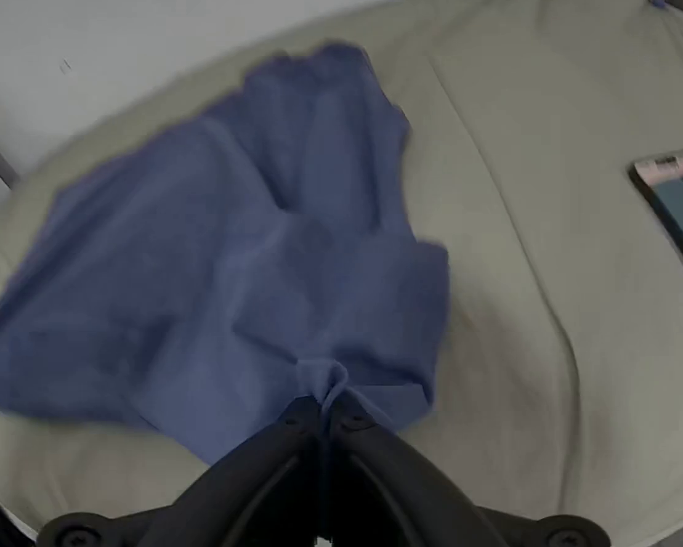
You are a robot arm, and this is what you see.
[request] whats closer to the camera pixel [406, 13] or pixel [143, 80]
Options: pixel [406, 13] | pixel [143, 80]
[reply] pixel [406, 13]
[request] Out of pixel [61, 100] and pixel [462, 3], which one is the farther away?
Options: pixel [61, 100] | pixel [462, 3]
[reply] pixel [61, 100]
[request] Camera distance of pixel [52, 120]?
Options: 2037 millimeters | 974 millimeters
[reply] 974 millimeters
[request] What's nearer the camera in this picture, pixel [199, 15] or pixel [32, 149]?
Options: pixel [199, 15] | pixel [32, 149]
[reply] pixel [199, 15]
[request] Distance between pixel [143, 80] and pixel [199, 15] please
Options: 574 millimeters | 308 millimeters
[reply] 308 millimeters
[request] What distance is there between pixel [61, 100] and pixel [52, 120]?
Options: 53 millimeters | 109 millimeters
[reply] 109 millimeters
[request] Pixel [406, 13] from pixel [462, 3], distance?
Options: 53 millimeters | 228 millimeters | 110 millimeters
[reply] 110 millimeters
